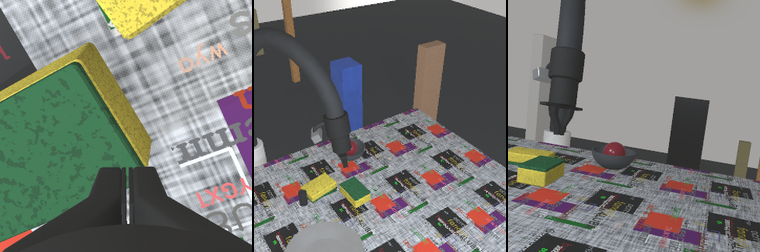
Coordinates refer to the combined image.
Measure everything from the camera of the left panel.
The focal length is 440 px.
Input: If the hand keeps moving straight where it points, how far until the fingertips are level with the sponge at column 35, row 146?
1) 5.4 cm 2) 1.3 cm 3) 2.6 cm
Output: 1) 5.4 cm
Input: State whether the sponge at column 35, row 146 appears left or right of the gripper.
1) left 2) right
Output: 1) left
